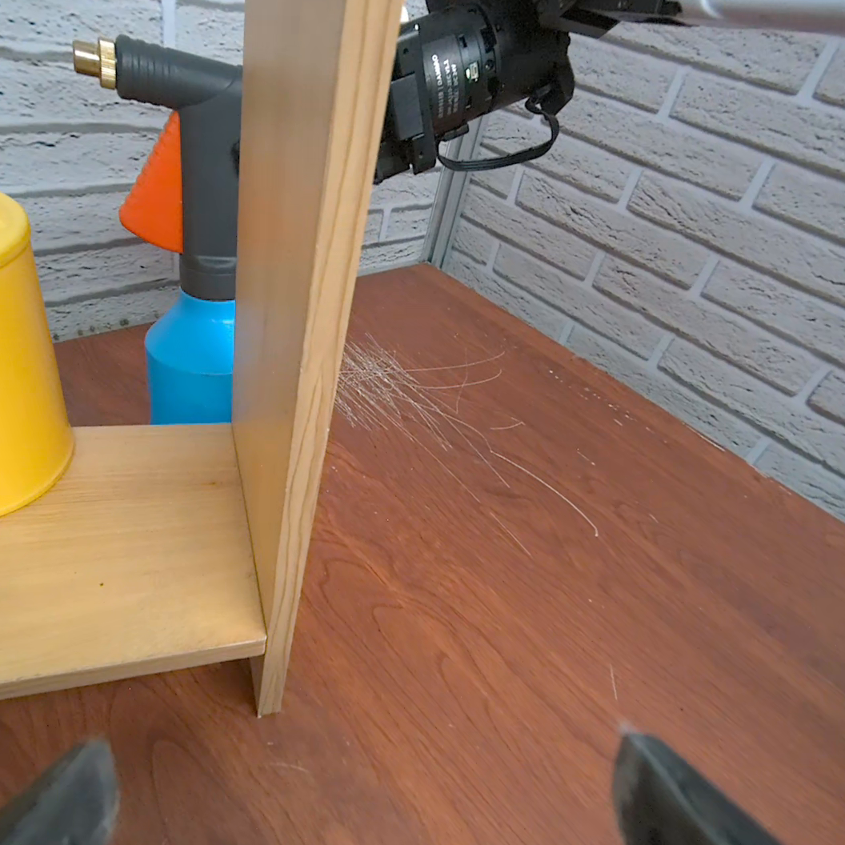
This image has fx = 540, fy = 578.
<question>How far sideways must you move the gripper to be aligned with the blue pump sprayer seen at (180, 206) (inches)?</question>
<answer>left by 4.0 in</answer>
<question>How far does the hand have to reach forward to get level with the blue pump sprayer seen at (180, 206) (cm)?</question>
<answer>approx. 25.8 cm</answer>
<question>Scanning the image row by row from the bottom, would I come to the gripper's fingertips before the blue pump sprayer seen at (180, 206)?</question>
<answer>yes</answer>
